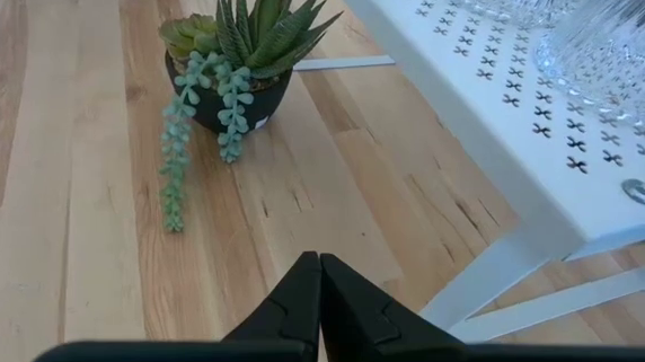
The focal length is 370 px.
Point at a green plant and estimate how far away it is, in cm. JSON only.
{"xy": [267, 38], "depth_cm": 25.1}
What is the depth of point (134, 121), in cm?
31.9
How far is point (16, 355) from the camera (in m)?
0.200
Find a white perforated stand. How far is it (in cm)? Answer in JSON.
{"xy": [558, 156], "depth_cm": 11.6}
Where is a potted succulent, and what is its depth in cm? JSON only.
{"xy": [235, 51], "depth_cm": 25.9}
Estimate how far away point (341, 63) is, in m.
0.412
